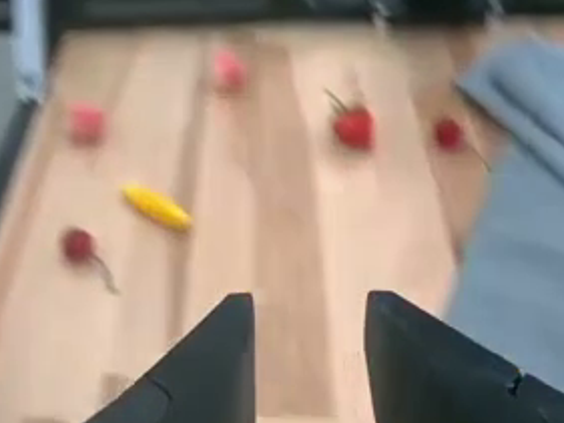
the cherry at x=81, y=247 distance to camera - 43.1 centimetres.
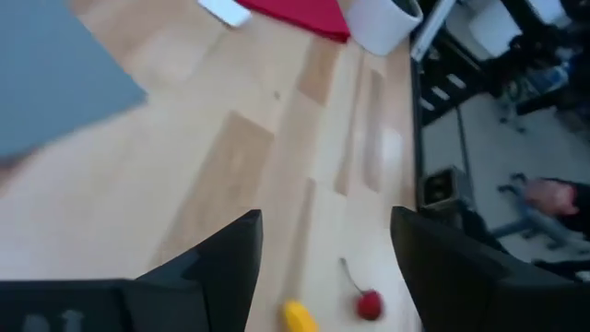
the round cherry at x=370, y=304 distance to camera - 23.6 centimetres.
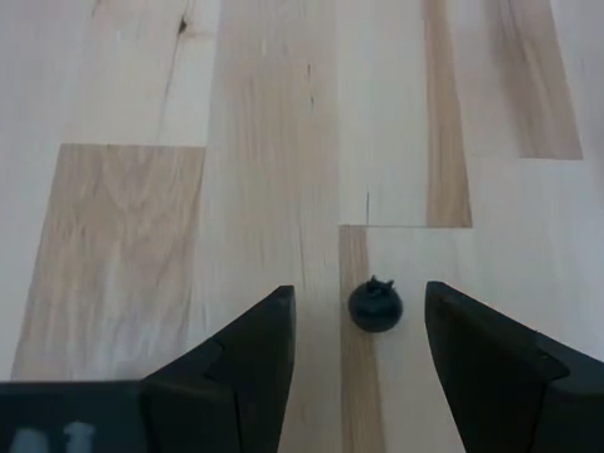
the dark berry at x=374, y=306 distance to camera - 11.2 centimetres.
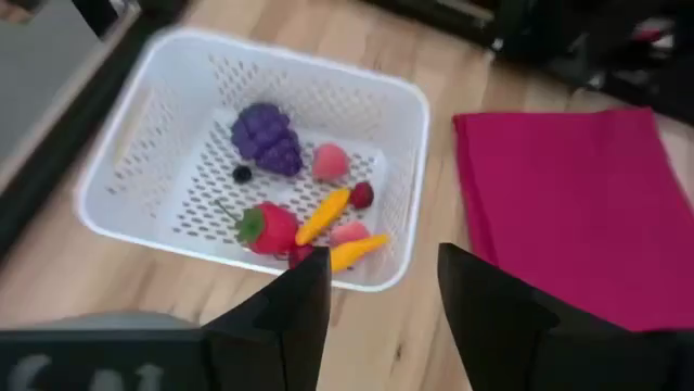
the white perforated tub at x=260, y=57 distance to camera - 24.9 centimetres.
